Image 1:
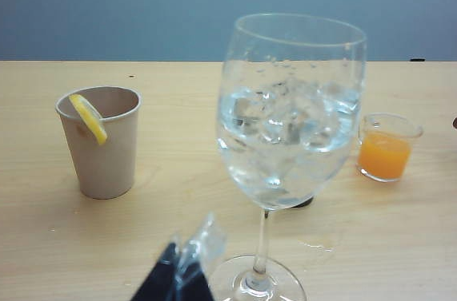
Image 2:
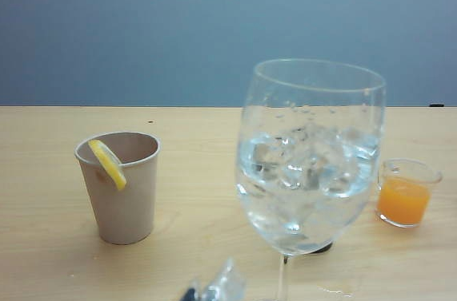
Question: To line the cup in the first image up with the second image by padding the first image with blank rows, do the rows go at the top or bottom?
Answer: Top

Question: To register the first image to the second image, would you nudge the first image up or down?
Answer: Down

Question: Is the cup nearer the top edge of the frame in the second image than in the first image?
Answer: No

